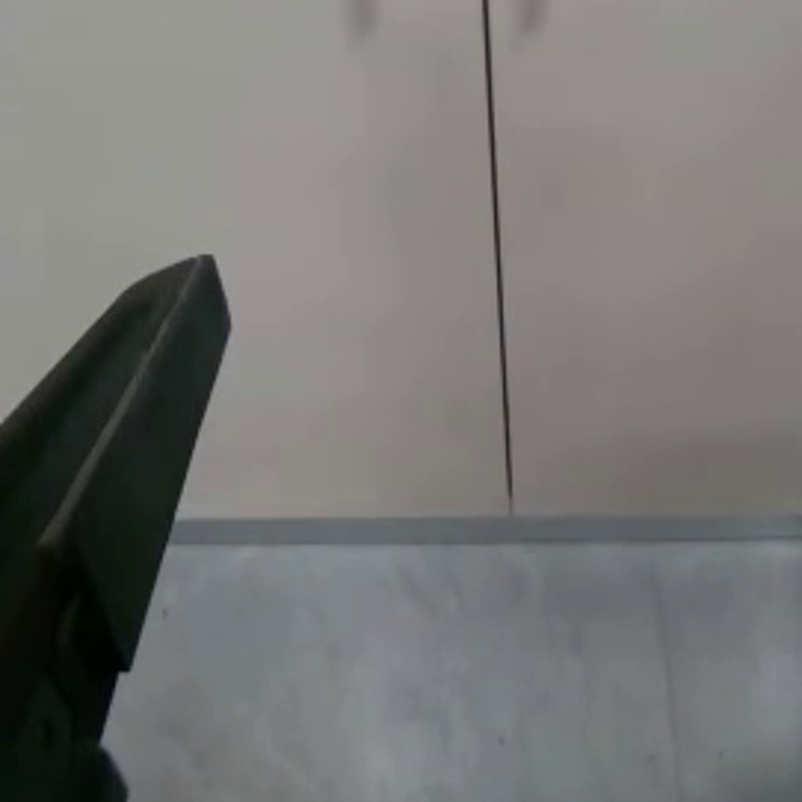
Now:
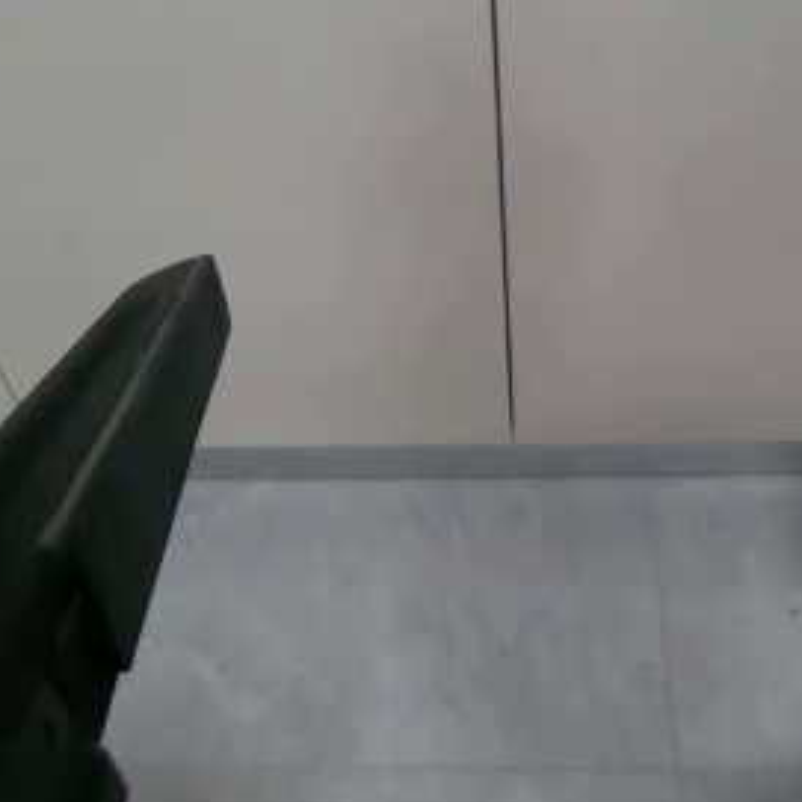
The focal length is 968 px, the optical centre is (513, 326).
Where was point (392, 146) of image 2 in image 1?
[375, 215]
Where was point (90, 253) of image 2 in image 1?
[46, 325]
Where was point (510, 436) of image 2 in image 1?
[509, 506]
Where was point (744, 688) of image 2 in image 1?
[760, 782]
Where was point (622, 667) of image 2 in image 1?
[629, 758]
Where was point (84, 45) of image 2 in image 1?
[29, 109]
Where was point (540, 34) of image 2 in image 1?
[540, 96]
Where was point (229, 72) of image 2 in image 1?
[192, 138]
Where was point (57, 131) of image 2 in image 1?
[4, 200]
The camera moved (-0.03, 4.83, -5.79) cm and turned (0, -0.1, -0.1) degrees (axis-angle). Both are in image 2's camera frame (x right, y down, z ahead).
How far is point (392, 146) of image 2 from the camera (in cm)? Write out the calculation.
Match in image 1: (375, 215)
Lens distortion: small
Without the rotation = (375, 215) rotated by (0, 0.1, 0.1) degrees = (377, 215)
Parallax in y = 215 - 146 = 69 px
Pixels from centre = 215 - 326 = -111 px
Depth = (focal length * move down - pixels from centre * move ahead) / parallax = (968 * 4.83 - (-111) * (-5.79)) / 69 = (4675.44 - 642.69) / 69 = 4032.75 / 69 = 58.4 cm
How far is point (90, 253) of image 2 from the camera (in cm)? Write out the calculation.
Match in image 1: (46, 325)
Lens distortion: small
Without the rotation = (46, 325) rotated by (0, 0.1, 0.1) degrees = (48, 324)
Parallax in y = 324 - 253 = 71 px
Pixels from centre = 324 - 326 = -2 px
Depth = (focal length * move down - pixels from centre * move ahead) / parallax = (968 * 4.83 - (-2) * (-5.79)) / 71 = (4675.44 - 11.58) / 71 = 4663.86 / 71 = 65.7 cm
